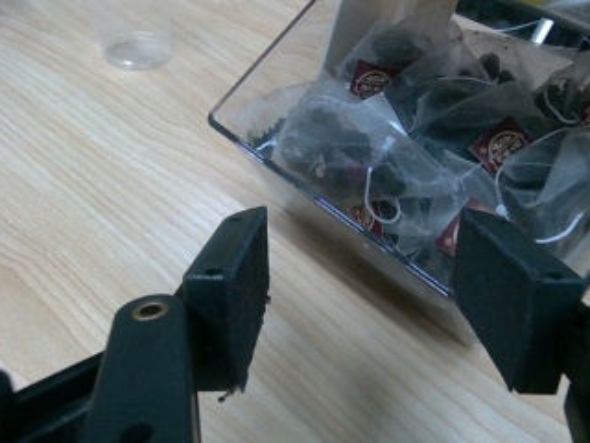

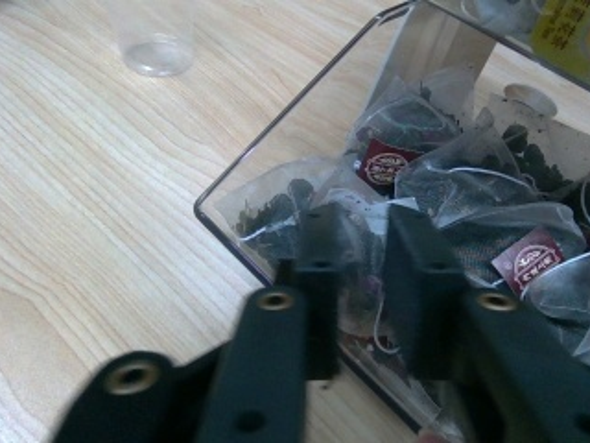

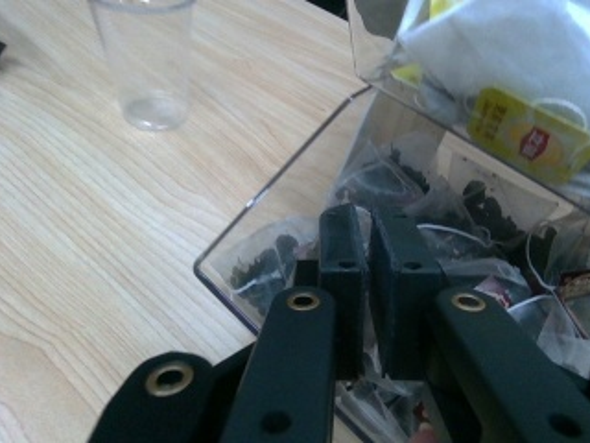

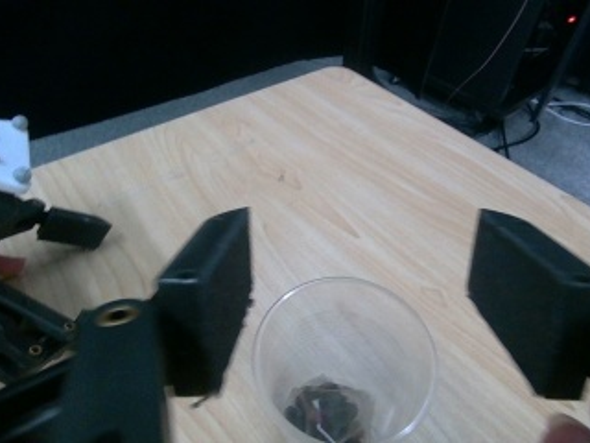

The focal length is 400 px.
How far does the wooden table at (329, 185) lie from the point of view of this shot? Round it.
14 in
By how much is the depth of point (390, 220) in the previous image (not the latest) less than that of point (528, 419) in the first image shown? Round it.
2 in
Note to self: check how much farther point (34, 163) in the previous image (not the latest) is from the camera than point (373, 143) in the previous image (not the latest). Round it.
3 in
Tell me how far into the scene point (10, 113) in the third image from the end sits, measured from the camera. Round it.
10 in
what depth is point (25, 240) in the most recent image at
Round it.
12 in
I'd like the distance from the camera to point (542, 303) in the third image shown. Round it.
5 in
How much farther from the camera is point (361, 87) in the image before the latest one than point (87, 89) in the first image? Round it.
5 in
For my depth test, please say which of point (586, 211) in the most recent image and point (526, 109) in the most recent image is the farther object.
point (526, 109) in the most recent image
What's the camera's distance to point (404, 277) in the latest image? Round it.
11 in
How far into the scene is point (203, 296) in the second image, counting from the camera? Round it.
8 in
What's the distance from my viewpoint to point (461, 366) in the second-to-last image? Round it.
2 in
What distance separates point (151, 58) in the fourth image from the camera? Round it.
44 in
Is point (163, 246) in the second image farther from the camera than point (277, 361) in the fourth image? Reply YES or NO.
YES
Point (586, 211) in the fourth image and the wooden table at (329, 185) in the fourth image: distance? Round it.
9 in
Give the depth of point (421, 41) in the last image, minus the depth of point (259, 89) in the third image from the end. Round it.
44 in
